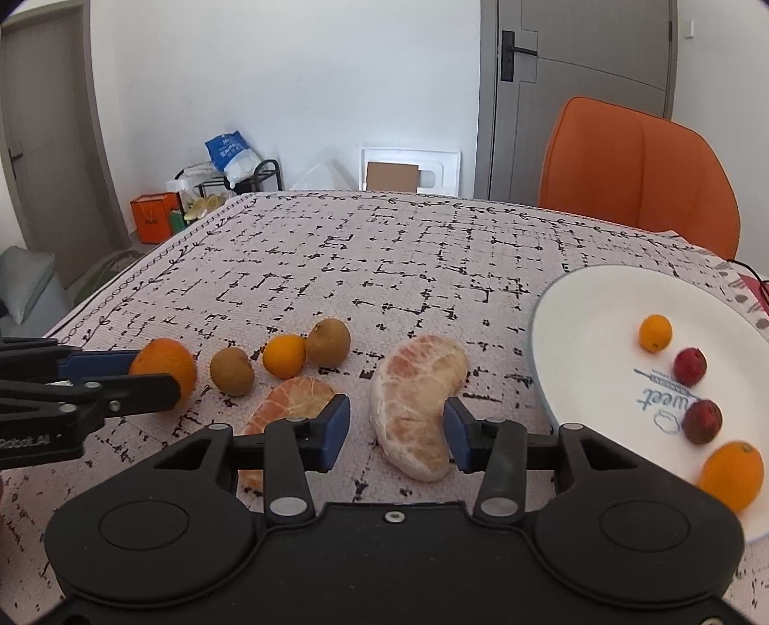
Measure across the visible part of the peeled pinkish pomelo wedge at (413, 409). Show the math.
Actual span ≈ 6.5 cm
Edges: (403, 473), (427, 334)
Apparent span = √((427 − 403)² + (473 − 334)²) = 141 px
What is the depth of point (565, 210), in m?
0.540
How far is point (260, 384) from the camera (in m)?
0.197
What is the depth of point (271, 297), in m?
0.256
